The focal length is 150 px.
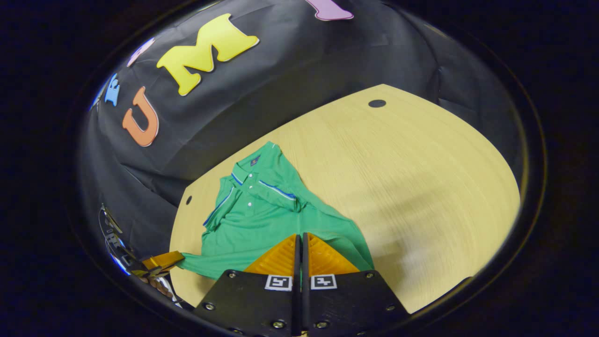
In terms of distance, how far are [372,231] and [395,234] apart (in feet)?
0.115

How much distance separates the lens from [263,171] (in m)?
0.384

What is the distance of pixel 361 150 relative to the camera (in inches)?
11.21

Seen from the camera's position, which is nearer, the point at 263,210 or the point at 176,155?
the point at 263,210

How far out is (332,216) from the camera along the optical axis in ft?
0.736

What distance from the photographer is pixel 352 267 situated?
80 mm

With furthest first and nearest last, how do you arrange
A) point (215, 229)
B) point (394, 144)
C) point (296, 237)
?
point (215, 229) > point (394, 144) > point (296, 237)

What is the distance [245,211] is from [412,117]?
18.67 inches

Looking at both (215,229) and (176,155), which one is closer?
(215,229)

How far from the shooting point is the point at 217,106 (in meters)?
0.423

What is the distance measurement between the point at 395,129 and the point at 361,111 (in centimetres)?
13.5

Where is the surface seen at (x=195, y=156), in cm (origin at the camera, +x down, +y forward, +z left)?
(-8.2, 55.5, 47.5)

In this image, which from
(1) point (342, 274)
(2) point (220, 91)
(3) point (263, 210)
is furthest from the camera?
(2) point (220, 91)

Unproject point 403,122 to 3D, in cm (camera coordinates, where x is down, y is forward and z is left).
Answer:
(-12.9, 27.0, -23.8)

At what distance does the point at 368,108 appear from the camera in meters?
0.364

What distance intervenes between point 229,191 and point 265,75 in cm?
42.9

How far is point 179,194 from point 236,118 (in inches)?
27.55

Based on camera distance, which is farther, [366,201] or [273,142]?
[273,142]

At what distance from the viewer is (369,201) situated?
212 mm

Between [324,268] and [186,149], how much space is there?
27.64 inches

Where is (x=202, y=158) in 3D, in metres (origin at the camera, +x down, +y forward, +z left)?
(-0.070, 0.573, 0.444)

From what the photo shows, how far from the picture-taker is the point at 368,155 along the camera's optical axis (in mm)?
269

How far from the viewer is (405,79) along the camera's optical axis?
1.244 feet
